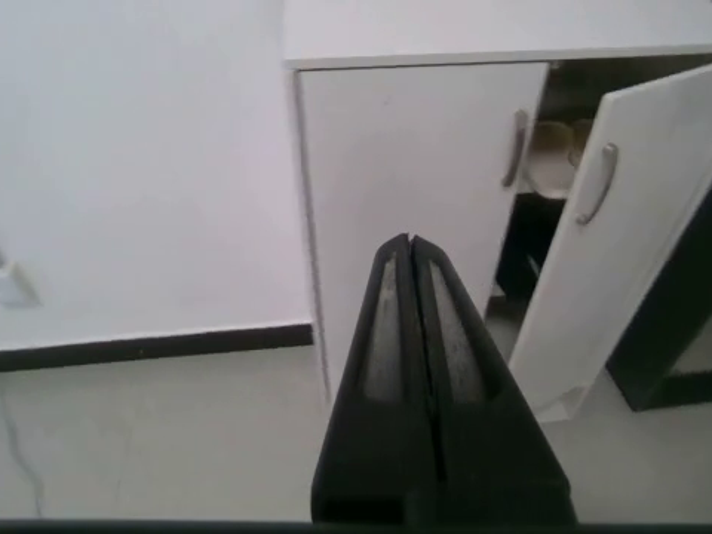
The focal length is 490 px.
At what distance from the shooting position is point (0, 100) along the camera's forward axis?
2.201ft

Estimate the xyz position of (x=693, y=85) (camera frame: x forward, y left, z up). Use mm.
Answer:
(459, -323, 174)

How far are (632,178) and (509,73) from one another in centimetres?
19.4

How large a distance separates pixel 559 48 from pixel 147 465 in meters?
0.935

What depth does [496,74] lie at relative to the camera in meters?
0.439

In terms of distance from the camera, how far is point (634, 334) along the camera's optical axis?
935 millimetres

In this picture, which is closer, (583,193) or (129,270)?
(583,193)

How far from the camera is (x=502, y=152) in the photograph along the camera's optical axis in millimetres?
499

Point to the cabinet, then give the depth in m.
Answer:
(402,192), 0.513 m

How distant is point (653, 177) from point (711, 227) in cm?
30.3

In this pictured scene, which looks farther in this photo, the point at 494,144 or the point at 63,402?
the point at 63,402

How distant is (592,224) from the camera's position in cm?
55.0

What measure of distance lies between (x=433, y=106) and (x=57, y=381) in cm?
98.3

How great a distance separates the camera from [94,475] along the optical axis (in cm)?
90.3

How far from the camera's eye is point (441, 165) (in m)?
0.499

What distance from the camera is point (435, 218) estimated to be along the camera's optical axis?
0.548 metres

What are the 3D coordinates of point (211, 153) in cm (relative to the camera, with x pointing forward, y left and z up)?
(75.8, 22.1, 17.3)

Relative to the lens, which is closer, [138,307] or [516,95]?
[516,95]
